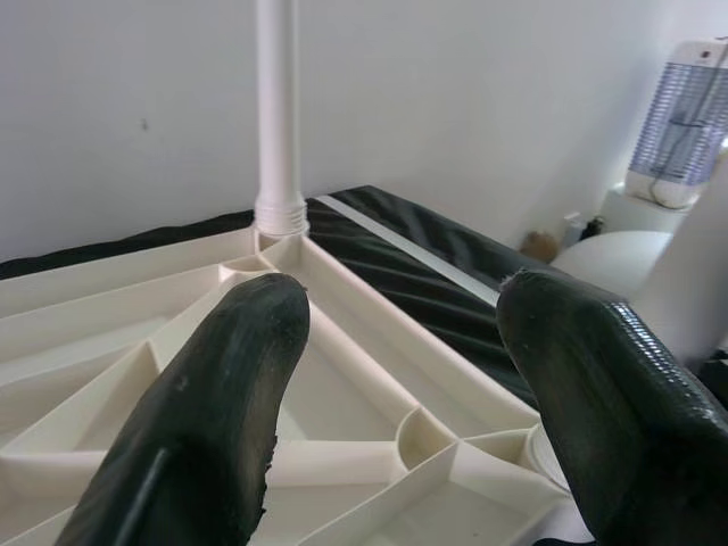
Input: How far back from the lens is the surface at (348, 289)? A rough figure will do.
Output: 35cm
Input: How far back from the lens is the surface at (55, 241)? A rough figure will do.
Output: 41cm
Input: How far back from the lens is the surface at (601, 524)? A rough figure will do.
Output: 7cm
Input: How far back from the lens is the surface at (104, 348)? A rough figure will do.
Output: 30cm
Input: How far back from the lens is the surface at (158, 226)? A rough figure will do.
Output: 46cm
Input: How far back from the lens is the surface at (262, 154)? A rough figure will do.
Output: 37cm
